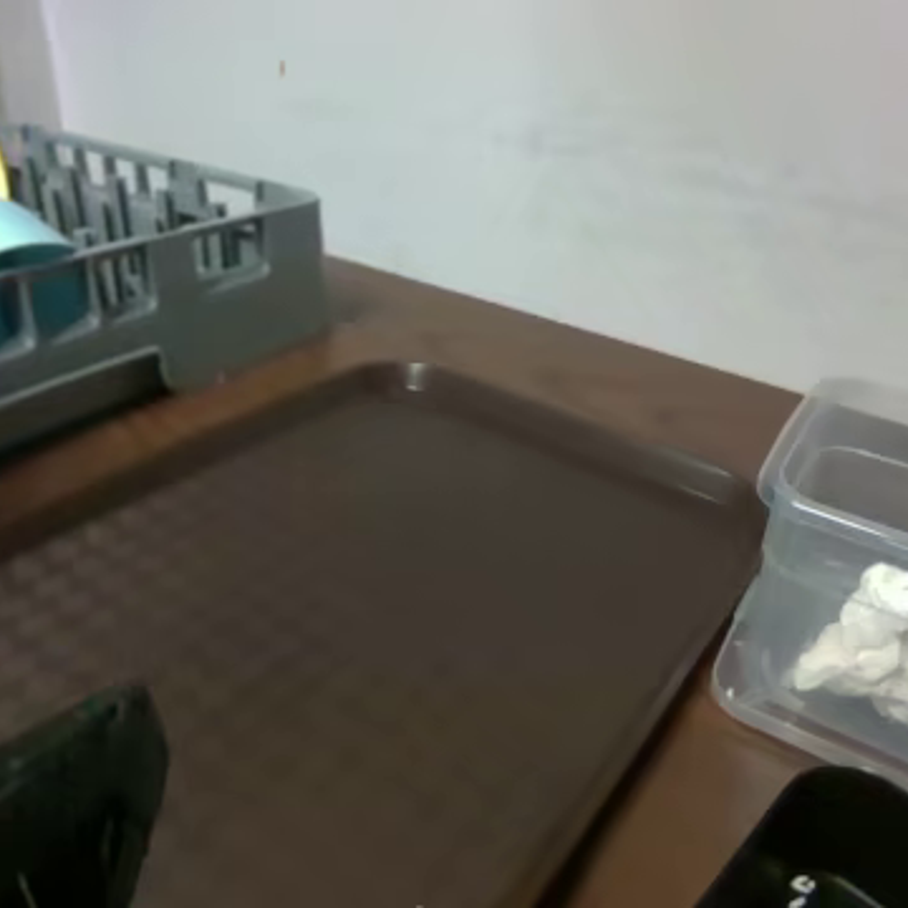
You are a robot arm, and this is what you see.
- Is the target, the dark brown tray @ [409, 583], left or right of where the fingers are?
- left
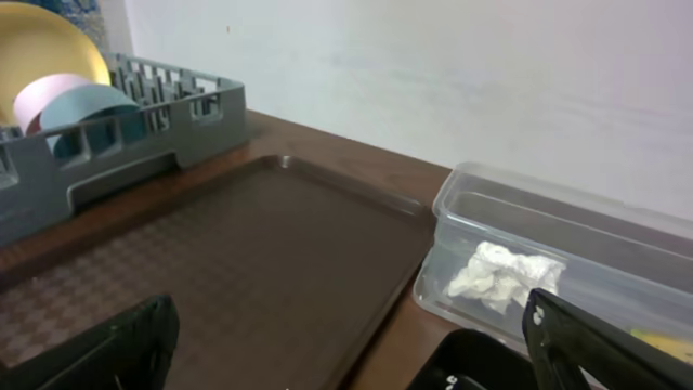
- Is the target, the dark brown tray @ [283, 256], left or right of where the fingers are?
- left
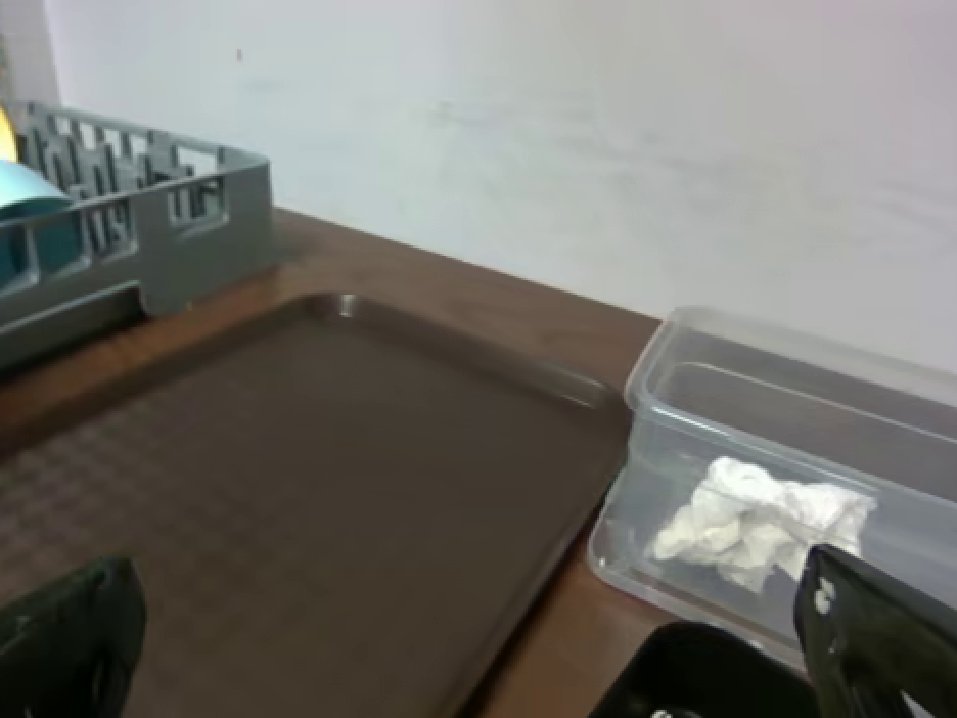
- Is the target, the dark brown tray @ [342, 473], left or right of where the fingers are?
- left
